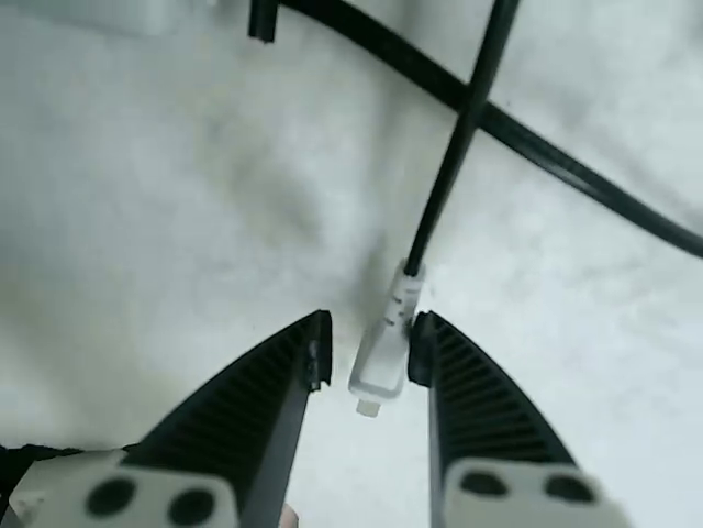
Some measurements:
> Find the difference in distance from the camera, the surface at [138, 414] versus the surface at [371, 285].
~4.2 cm.
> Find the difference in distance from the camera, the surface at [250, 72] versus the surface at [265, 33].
~2.3 cm.
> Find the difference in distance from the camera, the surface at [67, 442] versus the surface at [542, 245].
~6.9 cm.
